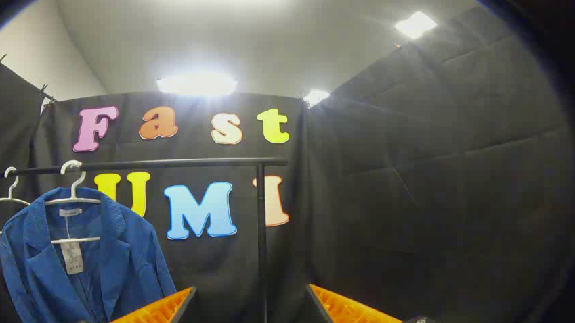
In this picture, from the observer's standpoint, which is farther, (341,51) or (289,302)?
(341,51)

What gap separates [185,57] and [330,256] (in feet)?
9.029

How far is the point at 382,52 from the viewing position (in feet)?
7.495

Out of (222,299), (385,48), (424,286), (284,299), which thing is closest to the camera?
(424,286)

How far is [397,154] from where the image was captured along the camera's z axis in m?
0.775

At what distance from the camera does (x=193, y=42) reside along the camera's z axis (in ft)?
6.322

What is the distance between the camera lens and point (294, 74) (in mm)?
2901

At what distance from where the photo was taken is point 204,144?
1.183 metres

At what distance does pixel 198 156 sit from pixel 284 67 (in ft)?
7.113

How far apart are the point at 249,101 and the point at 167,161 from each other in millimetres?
1115

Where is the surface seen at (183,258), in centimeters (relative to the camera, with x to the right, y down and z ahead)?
(-50.9, 54.0, 88.9)

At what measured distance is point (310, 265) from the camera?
1124 millimetres

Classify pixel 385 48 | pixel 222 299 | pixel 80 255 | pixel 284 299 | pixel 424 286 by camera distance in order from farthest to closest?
pixel 385 48 → pixel 284 299 → pixel 222 299 → pixel 424 286 → pixel 80 255

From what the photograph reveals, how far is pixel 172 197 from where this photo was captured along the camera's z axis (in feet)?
3.291

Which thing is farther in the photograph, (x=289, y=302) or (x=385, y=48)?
(x=385, y=48)

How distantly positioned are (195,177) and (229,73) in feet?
7.383

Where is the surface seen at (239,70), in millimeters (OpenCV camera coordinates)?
(-595, -1439, 2709)

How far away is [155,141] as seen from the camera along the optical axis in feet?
3.526

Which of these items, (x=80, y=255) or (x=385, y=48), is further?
(x=385, y=48)

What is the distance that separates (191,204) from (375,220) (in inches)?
35.13

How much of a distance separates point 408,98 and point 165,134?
1229 millimetres

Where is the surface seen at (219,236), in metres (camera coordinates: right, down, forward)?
(-0.343, 0.433, 1.006)

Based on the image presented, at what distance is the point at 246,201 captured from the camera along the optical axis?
3.728 feet
